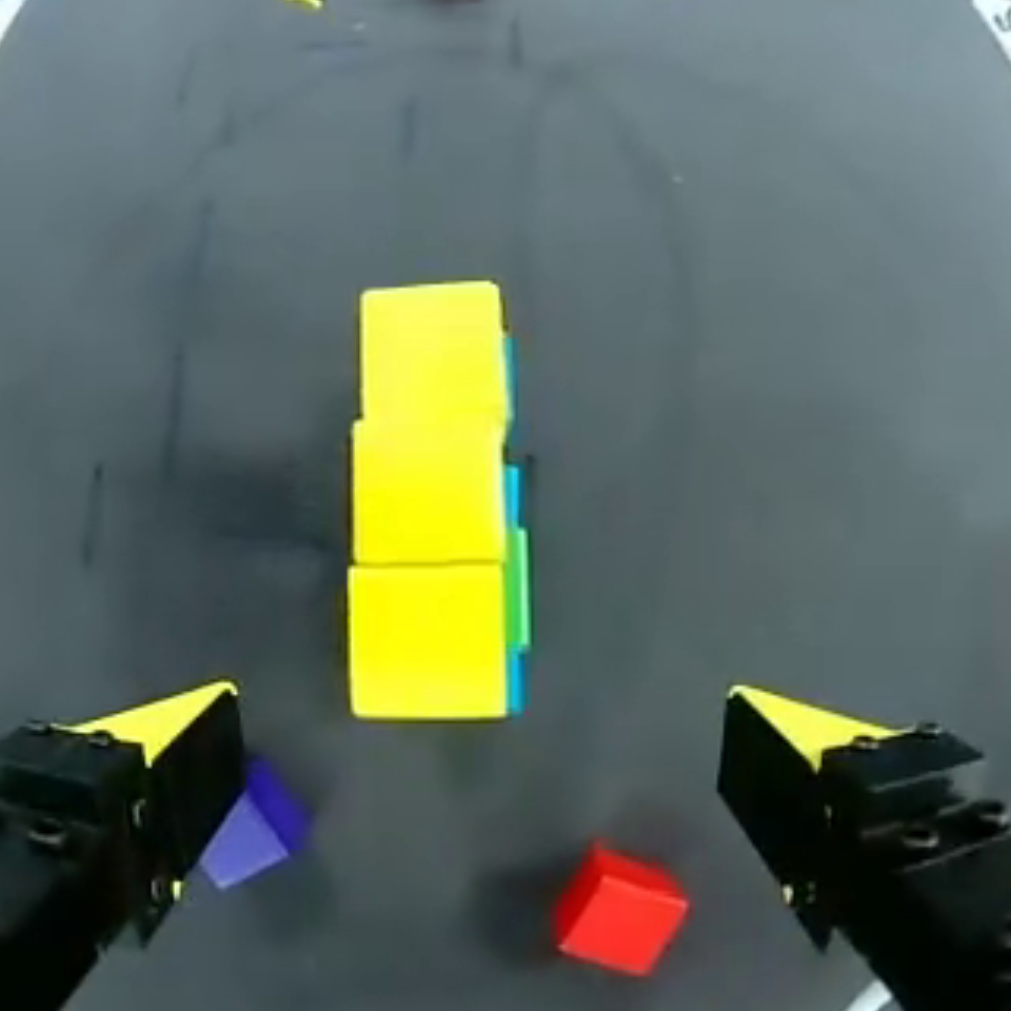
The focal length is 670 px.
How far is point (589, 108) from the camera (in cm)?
26.3
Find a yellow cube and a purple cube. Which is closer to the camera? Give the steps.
Yellow cube: at (431, 652), depth ≈ 12.7 cm
Purple cube: at (263, 832), depth ≈ 17.3 cm
Depths: 12.7 < 17.3
Answer: yellow cube
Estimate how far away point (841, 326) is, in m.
0.237
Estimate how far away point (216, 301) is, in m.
0.244
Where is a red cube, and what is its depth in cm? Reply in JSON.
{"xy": [620, 911], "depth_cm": 16.4}
